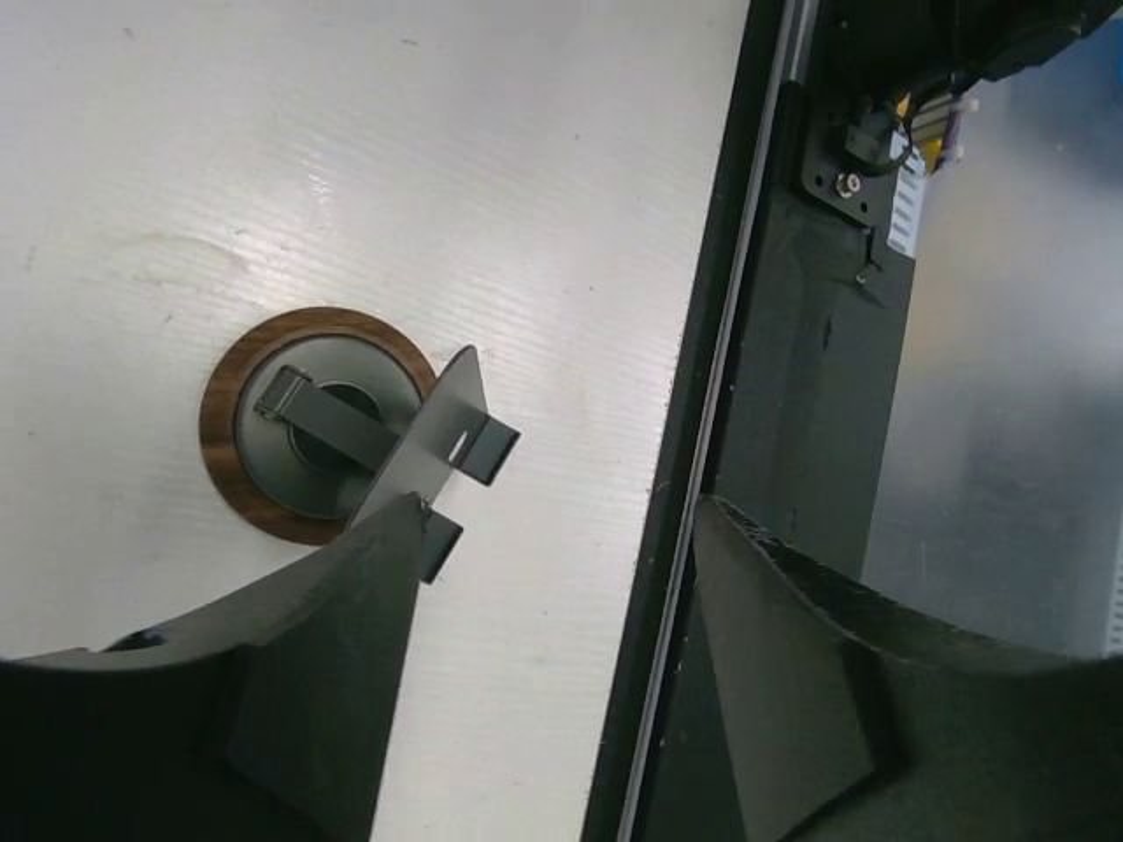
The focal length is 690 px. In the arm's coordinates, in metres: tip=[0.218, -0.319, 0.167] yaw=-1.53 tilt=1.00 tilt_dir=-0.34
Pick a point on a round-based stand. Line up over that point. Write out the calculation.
Round-based stand: at (318, 369)
Spot straight below the gripper: (378, 477)
Error right in the image ≈ -0.022 m
Error up in the image ≈ 0.043 m
Image right, in the arm's axes = (cos(yaw), sin(yaw)) = (cos(-1.53), sin(-1.53)) = (0.041, -0.999)
Image up, in the arm's axes = (-sin(yaw), cos(yaw)) = (0.999, 0.041)
Move = error right × image right + error up × image up = -0.022 × (0.041, -0.999) + 0.043 × (0.999, 0.041) = (0.042, 0.024) m
New position = tip + move = (0.218, -0.319) + (0.042, 0.024) = (0.260, -0.295) m
Length of the move = √(0.042² + 0.024²) = 0.048 m
Lined up before moving (within 0.02 m)? 0.048 ≥ 0.02, so no
